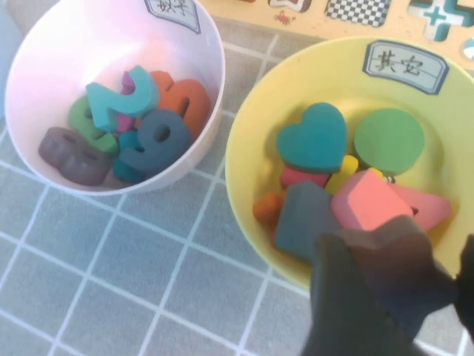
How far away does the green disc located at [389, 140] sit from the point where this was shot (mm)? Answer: 227 mm.
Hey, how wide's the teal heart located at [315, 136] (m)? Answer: 0.033 m.
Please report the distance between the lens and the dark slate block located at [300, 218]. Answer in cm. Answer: 20.2 cm.
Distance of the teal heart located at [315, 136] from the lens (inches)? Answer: 8.8 in.
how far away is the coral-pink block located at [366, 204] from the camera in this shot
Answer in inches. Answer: 7.9 in.
